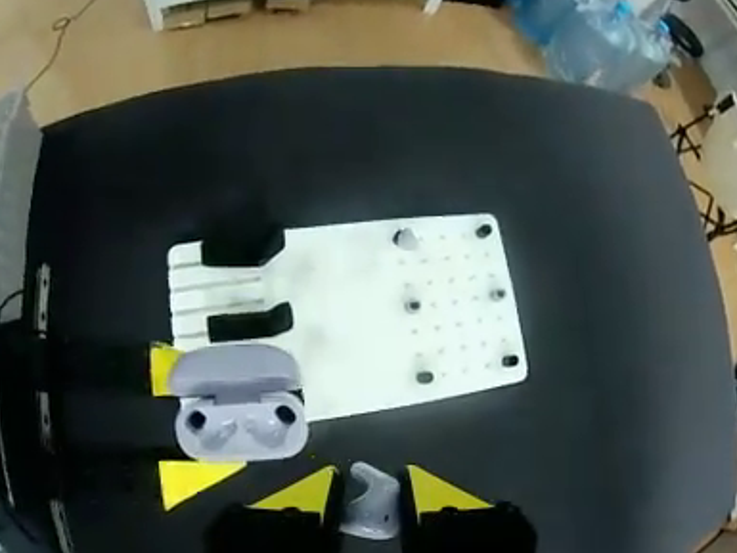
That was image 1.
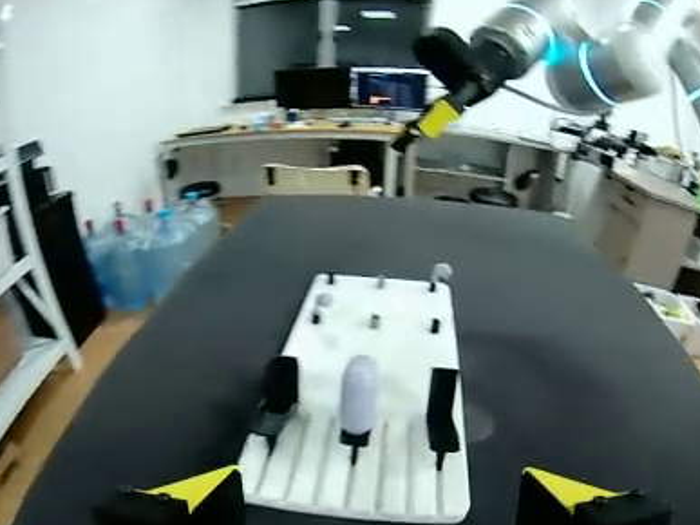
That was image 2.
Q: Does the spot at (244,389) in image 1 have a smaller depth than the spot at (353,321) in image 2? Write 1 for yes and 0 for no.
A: 1
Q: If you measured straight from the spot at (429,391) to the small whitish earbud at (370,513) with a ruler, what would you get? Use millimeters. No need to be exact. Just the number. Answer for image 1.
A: 240
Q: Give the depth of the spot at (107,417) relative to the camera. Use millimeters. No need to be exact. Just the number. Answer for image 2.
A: 271
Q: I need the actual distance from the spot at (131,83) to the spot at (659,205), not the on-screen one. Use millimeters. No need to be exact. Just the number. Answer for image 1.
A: 1622
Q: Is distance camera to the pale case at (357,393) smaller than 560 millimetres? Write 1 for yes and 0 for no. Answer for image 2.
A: 1
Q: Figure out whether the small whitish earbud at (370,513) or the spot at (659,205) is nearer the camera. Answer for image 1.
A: small whitish earbud at (370,513)
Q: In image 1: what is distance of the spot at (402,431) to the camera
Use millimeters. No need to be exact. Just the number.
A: 314
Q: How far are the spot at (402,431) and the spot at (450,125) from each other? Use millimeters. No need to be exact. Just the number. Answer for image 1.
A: 306
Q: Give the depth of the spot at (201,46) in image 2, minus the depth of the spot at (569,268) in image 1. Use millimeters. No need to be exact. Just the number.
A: 2279
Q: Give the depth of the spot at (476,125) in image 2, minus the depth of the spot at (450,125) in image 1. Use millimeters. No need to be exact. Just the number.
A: 2123
